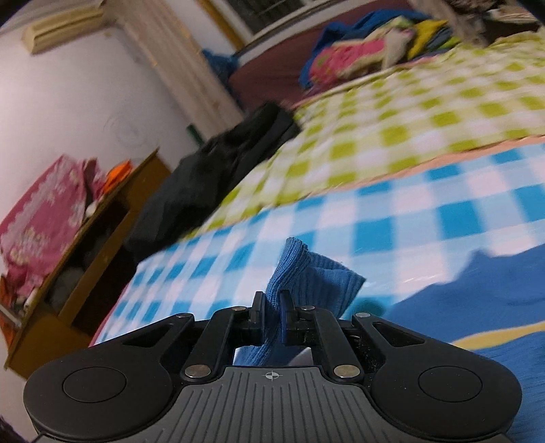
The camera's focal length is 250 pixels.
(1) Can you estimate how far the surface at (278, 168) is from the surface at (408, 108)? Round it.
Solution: roughly 34 cm
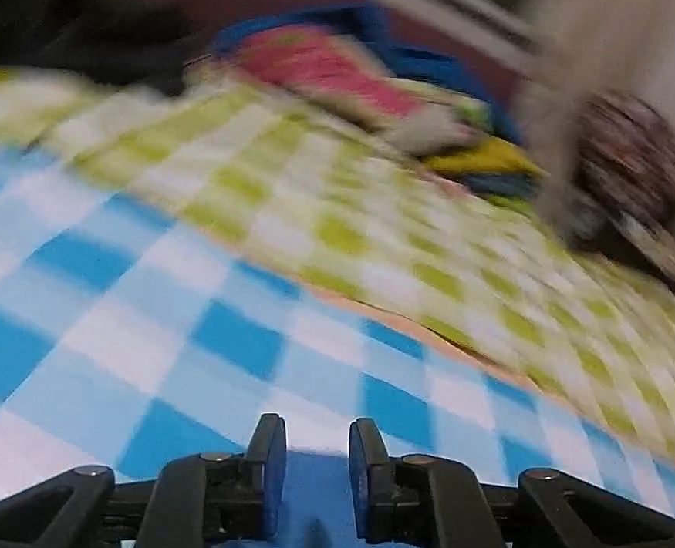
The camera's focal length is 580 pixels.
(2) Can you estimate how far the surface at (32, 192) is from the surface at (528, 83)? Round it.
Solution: roughly 190 cm
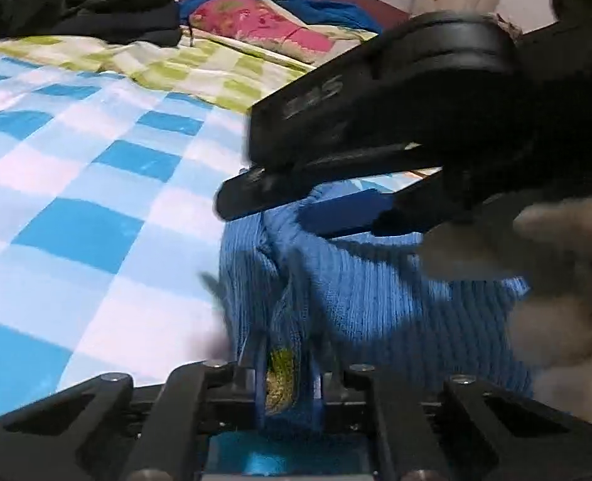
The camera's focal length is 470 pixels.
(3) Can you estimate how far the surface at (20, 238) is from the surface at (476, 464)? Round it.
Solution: roughly 21 cm
